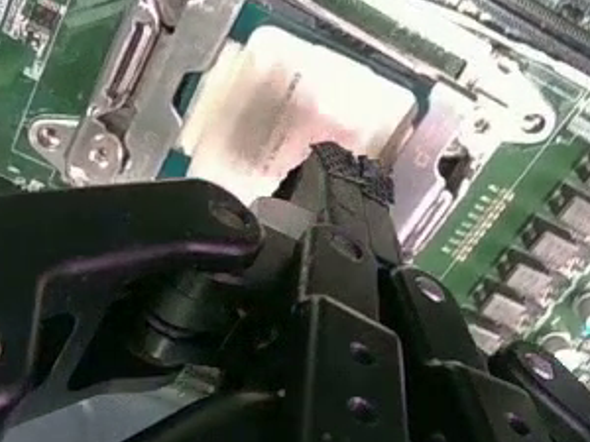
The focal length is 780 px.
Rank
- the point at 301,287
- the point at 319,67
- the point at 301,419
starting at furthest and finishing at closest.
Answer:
the point at 319,67 → the point at 301,287 → the point at 301,419

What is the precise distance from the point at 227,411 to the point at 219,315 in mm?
28

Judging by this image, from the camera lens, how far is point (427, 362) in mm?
105

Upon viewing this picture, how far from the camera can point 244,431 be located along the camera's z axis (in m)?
0.080

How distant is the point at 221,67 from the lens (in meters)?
0.162

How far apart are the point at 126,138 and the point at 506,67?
0.083 metres

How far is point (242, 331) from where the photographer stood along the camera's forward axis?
4.41 inches

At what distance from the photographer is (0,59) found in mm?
169

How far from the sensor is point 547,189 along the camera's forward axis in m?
0.184

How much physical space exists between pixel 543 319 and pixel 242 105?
9.9 centimetres

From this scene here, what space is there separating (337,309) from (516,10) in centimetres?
9.3

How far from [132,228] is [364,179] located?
0.066m

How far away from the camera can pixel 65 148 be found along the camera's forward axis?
17.8 centimetres

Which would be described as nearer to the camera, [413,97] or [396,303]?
[396,303]

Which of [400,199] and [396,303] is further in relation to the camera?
[400,199]

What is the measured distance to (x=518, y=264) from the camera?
0.188 meters

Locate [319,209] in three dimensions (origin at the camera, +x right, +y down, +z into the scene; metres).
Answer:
(0.004, -0.002, 0.138)

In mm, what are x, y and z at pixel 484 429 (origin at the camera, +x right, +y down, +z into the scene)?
(22, 24, 90)

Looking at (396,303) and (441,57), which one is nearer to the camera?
(396,303)

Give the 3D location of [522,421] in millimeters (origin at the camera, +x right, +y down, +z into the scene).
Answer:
(28, 24, 95)

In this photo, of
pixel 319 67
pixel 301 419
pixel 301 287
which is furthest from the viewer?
pixel 319 67

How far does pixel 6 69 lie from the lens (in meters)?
0.170
